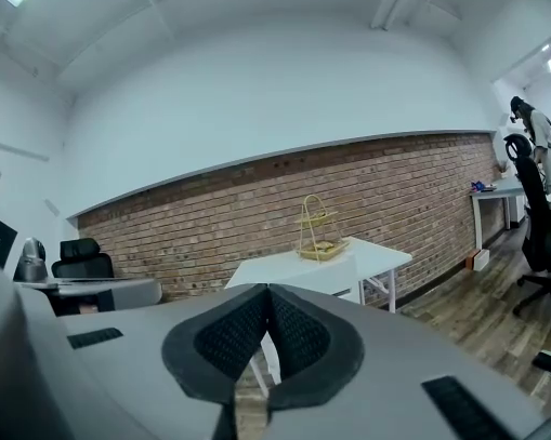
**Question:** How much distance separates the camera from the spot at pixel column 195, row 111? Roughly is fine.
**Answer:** Around 97 centimeters

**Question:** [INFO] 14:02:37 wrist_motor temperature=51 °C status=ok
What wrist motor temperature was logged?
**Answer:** 51 °C

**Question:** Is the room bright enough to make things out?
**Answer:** Yes, the room is brightly lit and the main objects are easy to make out.

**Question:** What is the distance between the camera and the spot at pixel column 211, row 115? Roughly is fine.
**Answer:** Around 97 centimeters

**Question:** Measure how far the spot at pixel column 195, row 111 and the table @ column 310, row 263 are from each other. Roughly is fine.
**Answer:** Around 126 centimeters

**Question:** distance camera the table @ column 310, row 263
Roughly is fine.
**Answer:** Around 81 centimeters

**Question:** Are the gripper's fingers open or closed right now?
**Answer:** The gripper looks closed, with its two dark fingers meeting at their tips.

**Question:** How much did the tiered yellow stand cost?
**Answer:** The photo can't tell me what the stand cost.

